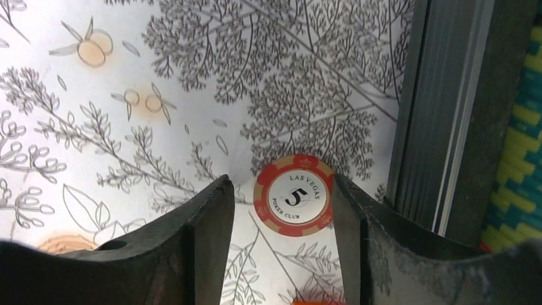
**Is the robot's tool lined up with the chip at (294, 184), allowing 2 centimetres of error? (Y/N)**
Y.

